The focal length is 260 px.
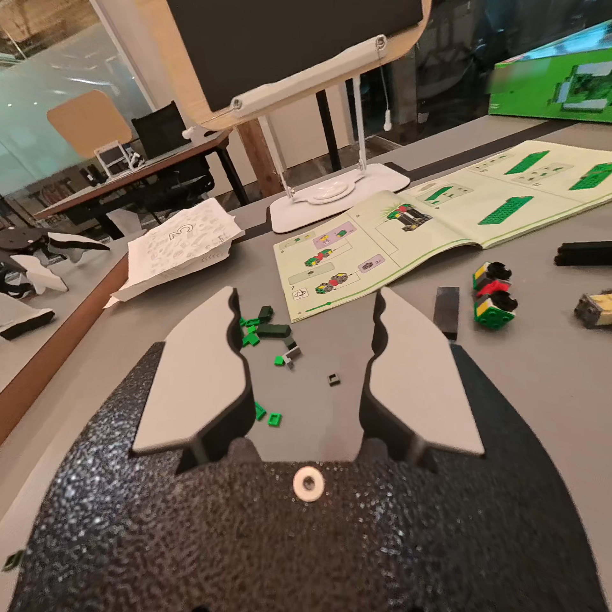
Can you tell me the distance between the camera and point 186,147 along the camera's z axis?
1.81m

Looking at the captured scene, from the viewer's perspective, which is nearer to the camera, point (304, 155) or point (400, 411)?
point (400, 411)

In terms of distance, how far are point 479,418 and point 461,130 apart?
0.62 m

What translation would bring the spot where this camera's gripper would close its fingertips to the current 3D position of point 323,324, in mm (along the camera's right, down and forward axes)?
(16, 26, 89)

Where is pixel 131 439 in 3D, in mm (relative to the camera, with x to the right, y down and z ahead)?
(-41, 31, 61)

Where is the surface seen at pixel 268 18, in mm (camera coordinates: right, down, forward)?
(-45, -347, 309)

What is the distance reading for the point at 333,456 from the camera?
152mm

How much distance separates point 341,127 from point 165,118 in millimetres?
2132

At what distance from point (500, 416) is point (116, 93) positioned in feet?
14.25

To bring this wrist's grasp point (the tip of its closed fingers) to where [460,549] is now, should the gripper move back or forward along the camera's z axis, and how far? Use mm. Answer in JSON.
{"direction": "back", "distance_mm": 102}

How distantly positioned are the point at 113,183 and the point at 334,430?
1.86 metres

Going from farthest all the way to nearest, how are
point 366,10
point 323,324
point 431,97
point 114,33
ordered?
point 114,33, point 431,97, point 366,10, point 323,324

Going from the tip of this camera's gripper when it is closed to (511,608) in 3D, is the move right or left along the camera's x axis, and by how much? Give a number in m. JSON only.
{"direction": "right", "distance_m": 0.029}

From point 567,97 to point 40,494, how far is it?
0.74 meters

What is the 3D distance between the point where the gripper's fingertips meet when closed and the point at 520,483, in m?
0.11

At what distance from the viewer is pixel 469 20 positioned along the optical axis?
2.54 metres

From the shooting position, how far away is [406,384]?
0.07 meters

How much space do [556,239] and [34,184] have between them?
5.28 m

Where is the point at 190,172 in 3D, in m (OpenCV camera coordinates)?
(-0.675, -0.780, 1.505)

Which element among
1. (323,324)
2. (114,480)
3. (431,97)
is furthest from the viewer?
(431,97)

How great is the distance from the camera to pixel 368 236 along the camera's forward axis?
302 mm

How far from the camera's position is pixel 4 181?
3.38m

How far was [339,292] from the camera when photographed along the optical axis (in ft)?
0.84

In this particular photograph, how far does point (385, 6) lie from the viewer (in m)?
0.31

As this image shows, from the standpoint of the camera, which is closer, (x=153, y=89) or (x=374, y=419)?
(x=374, y=419)

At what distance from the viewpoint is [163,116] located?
2126 mm

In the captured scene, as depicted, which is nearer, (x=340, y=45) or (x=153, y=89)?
(x=340, y=45)
